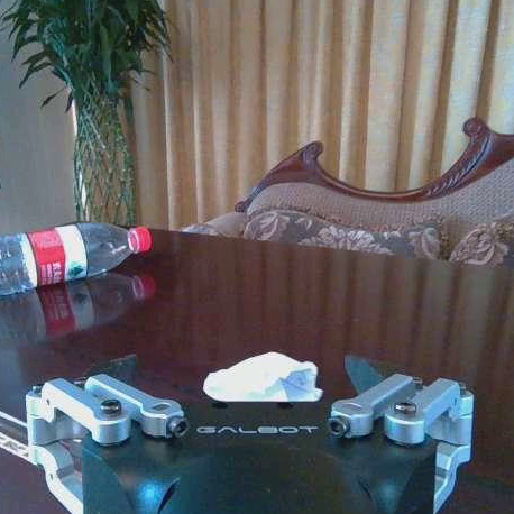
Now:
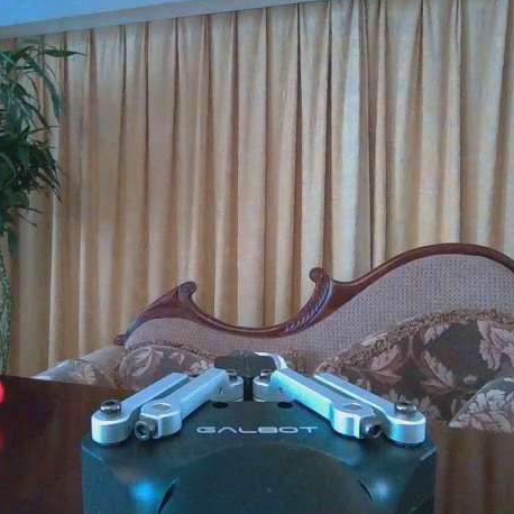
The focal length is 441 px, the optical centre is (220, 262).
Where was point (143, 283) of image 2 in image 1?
[260, 147]
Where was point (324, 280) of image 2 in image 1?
[483, 133]
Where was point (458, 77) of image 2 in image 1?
out of view
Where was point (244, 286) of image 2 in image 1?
[374, 148]
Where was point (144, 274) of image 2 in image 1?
[261, 138]
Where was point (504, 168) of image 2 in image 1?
out of view
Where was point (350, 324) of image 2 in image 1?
[512, 186]
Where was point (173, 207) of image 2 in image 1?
[293, 58]
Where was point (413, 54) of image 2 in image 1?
out of view
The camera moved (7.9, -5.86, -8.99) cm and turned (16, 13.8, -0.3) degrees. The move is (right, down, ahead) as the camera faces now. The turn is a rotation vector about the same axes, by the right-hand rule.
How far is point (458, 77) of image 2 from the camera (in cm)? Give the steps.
Match in image 1: out of view, so can't triangulate
Depth ≈ 214.4 cm
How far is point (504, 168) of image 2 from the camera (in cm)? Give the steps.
Match in image 1: out of view, so can't triangulate
Depth ≈ 210.9 cm
